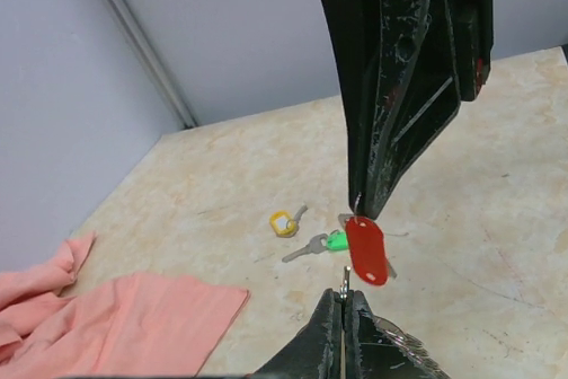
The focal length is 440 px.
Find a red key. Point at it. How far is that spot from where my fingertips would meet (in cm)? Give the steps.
Where the fingertips would meet: at (345, 303), depth ≈ 14.9 cm
Red key: at (365, 237), depth ≈ 21.6 cm
Forward = object depth - fingertip depth = 21.6 - 14.9 = 6.7 cm
Right of the fingertips ≈ 1.0 cm
Down from the fingertips ≈ -2.4 cm
Total distance = √(forward² + right² + down²) = √(6.7² + 1.0² + (-2.4)²) = 7.2 cm
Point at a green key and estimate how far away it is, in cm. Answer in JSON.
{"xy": [333, 245], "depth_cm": 43.9}
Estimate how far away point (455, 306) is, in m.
0.34
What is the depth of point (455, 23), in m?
0.19
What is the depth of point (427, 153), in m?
0.51
